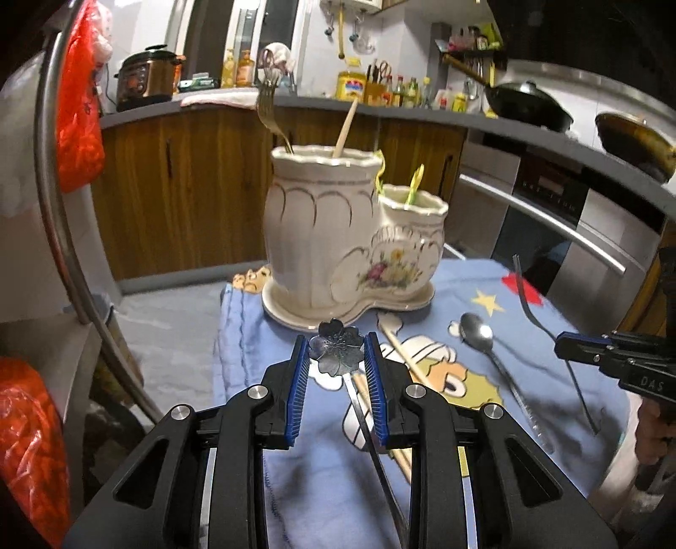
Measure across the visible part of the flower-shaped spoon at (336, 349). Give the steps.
Physical size ~ 2.5 cm
Edges: (326, 373), (347, 326)
Size in the image = sqrt((347 - 326)**2 + (373 - 326)**2) = 51 px
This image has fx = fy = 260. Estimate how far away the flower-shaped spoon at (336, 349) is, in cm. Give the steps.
Distance from the camera = focal length * physical size / size in the image = 260 * 2.5 / 51 = 12.7 cm
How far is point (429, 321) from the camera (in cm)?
26.8
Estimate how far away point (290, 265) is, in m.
0.191
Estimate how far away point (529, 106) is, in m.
0.522
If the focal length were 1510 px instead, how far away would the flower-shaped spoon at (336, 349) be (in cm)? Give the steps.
Distance from the camera = focal length * physical size / size in the image = 1510 * 2.5 / 51 = 74.0 cm
